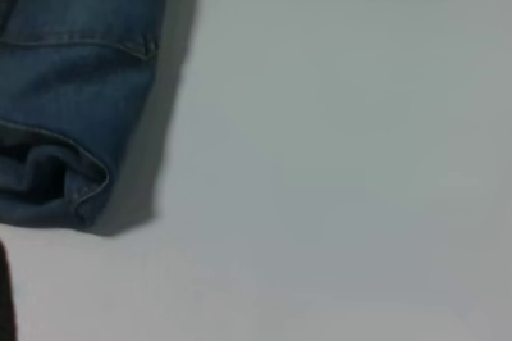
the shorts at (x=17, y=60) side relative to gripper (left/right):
left
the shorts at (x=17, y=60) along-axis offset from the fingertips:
0.331 m
